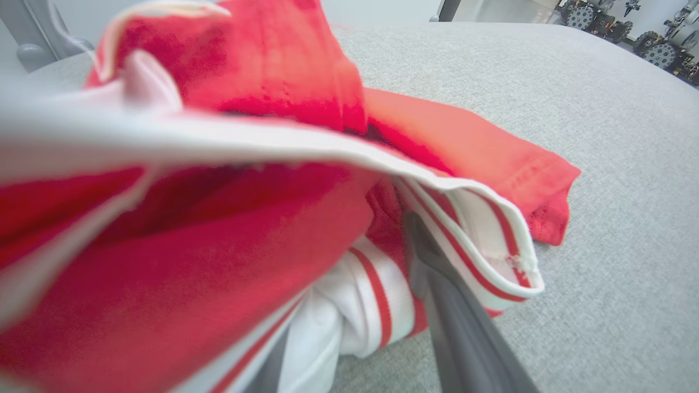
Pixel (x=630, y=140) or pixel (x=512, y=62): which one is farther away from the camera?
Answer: Pixel (x=512, y=62) is farther.
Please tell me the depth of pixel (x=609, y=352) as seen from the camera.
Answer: Somewhere near 12.0cm.
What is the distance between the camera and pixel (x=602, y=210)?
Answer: Depth: 17.6cm.
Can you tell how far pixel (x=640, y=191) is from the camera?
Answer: It's 20.1cm away.
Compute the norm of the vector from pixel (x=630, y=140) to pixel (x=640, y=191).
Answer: They're about 8.6cm apart.
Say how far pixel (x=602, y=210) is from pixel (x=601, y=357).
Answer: Just about 10.4cm.
